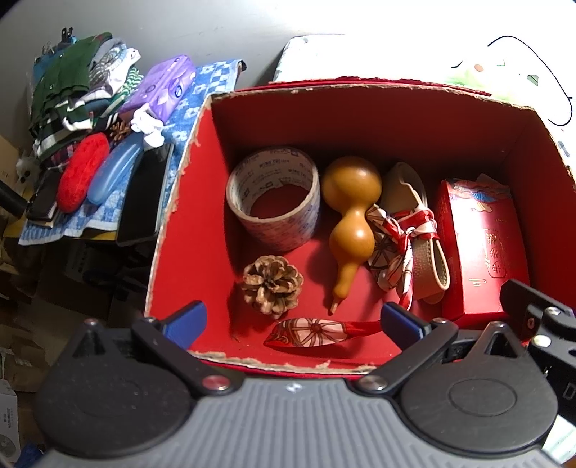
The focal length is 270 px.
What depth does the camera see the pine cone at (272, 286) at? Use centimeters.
20.8 cm or so.
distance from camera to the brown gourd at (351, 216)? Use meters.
Somewhere near 0.233 m.
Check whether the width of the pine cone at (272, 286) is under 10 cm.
yes
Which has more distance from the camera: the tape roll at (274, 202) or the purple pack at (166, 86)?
The purple pack, by depth.
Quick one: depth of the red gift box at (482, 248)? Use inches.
Maybe 7.6 in.
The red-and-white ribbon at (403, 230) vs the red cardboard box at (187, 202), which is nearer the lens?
The red cardboard box, it seems.
